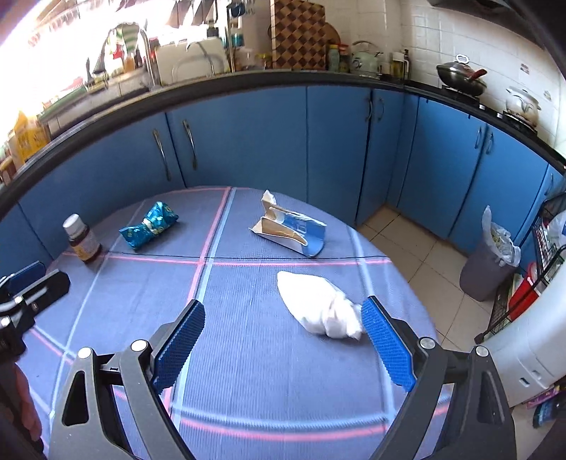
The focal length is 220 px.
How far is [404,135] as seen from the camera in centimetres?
93.4

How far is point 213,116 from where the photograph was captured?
39.2cm

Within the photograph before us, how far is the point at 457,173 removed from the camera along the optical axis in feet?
2.56

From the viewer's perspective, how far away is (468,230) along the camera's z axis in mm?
854

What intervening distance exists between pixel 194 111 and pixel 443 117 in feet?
3.45

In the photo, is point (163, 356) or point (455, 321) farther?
point (455, 321)

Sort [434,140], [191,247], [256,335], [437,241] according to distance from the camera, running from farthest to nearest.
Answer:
[437,241], [434,140], [191,247], [256,335]

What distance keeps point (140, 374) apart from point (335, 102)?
29.35 inches

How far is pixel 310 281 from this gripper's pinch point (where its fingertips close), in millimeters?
50

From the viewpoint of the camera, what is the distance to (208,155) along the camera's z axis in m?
0.44

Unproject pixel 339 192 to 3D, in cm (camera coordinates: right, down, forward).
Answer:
(23.5, -19.6, 86.2)

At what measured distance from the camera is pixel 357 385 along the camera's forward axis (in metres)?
0.13

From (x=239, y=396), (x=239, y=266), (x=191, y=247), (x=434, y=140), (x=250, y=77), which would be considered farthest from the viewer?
(x=434, y=140)

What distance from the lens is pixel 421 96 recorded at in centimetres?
72.9

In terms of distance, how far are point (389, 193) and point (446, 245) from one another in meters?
0.48

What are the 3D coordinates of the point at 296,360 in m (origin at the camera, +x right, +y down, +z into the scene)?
(0.011, 0.093, 0.150)

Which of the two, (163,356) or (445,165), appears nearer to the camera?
(163,356)

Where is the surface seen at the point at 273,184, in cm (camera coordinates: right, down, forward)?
(-2.6, -15.9, 61.0)

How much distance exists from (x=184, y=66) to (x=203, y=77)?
9.8 centimetres

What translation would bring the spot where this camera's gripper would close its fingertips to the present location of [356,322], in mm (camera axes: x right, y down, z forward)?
(52, 22, 13)

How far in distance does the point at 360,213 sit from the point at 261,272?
97.1cm

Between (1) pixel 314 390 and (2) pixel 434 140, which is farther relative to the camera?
(2) pixel 434 140

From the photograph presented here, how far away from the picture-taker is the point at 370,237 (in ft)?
3.61

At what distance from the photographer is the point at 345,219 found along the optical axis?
1018 mm

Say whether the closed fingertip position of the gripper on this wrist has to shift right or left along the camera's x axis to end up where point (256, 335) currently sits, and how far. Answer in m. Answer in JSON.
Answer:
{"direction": "left", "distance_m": 0.023}

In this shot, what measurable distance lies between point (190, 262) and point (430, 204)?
1.23 metres

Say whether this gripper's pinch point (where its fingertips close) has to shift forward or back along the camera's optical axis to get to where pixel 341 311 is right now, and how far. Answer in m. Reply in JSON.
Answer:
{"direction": "forward", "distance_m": 0.020}
